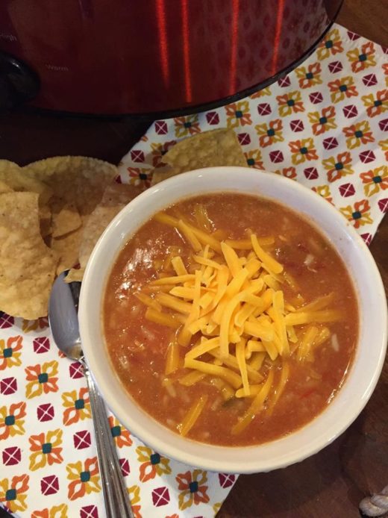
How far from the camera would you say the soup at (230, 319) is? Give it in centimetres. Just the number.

37.4

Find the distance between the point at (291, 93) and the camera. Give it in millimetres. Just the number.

482

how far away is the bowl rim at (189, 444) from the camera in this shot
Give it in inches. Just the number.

14.8

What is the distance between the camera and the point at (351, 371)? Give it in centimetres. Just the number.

38.9

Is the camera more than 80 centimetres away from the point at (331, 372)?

no

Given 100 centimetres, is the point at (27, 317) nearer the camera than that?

yes

